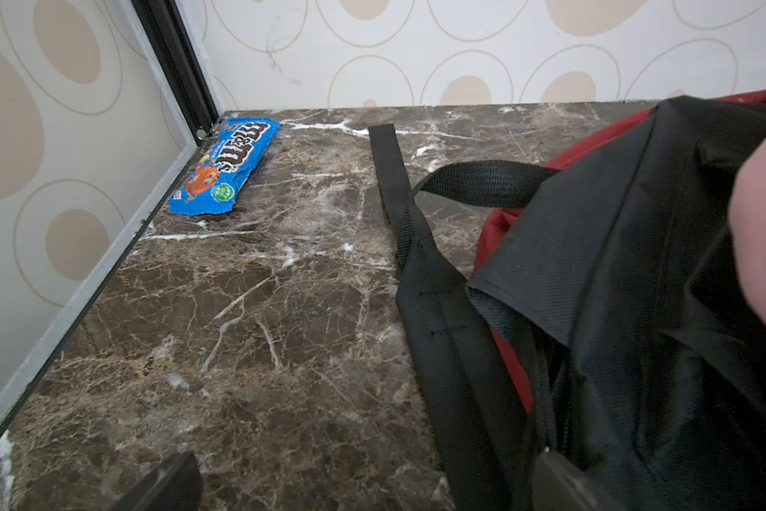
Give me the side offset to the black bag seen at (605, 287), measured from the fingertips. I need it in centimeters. 9.8 centimeters to the right
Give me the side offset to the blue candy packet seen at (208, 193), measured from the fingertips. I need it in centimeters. 12.7 centimeters to the left
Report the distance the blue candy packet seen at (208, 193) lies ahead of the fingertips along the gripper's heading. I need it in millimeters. ~216 millimeters
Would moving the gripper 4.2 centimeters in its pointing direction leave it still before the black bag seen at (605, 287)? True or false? true
